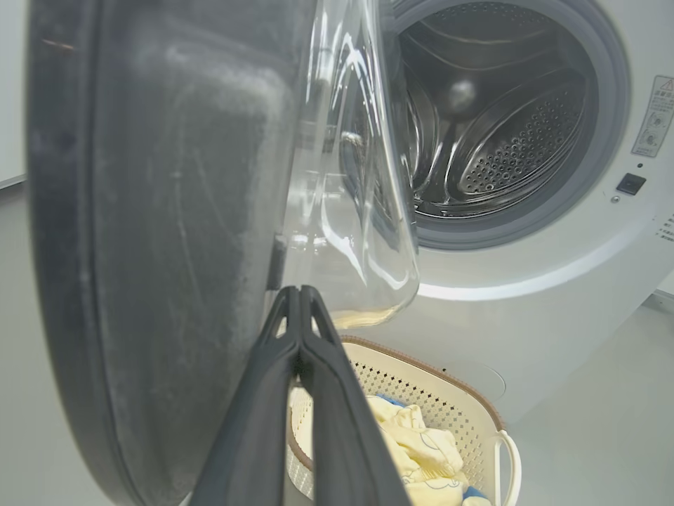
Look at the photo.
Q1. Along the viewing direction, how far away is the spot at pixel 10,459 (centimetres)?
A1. Around 41.8 cm.

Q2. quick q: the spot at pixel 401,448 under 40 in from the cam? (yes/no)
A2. Yes.

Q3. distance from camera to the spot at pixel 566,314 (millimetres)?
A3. Around 499 mm.

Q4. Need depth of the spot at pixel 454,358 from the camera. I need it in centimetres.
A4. Around 60.3 cm.

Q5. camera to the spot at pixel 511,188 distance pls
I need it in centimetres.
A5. Around 46.1 cm.

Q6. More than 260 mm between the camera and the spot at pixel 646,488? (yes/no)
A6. Yes.

